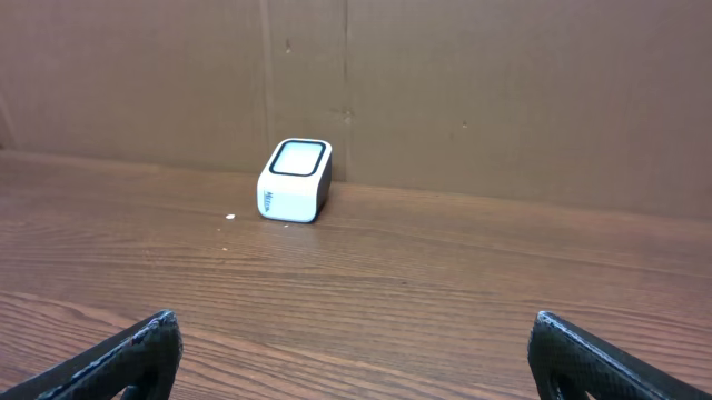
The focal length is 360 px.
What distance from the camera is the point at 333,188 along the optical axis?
638 millimetres

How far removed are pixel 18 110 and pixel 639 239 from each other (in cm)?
118.3

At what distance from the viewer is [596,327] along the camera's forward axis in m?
0.345

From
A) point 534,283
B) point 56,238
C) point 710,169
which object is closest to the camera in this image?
point 534,283

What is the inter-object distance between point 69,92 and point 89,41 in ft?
0.417

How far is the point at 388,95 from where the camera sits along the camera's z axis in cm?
58.8

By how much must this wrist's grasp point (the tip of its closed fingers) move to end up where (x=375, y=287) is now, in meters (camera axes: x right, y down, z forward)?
(0.025, 0.063, 0.302)

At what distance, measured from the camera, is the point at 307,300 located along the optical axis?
1.232ft

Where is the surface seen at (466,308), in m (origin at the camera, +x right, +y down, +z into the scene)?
(0.116, 0.112, 0.368)

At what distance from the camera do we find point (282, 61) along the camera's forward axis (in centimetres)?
60.5

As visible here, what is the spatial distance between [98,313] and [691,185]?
0.797m

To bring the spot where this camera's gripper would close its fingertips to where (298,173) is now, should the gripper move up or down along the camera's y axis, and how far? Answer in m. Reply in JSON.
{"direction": "up", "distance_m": 0.070}

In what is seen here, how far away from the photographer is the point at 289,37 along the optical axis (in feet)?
1.922

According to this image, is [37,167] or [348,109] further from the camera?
[37,167]

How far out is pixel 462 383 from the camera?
0.289 metres

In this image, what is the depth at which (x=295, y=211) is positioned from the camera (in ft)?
1.694

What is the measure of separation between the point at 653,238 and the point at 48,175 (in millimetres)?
1021

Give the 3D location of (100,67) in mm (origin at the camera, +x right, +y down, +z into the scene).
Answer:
(-487, -254, 690)

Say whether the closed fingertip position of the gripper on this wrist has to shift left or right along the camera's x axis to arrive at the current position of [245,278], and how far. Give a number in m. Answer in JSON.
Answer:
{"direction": "left", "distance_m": 0.122}

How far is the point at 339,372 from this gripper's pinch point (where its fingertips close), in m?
0.231

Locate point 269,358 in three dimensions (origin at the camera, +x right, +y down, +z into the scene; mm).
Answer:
(-71, 138, 309)

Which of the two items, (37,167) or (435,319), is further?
(37,167)

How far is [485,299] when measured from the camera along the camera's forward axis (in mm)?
380

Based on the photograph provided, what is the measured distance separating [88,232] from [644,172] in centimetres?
81.9

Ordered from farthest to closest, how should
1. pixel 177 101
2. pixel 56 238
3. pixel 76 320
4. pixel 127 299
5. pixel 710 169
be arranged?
pixel 177 101, pixel 710 169, pixel 56 238, pixel 127 299, pixel 76 320

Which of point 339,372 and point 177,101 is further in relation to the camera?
point 177,101

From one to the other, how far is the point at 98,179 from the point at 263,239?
40.4 cm
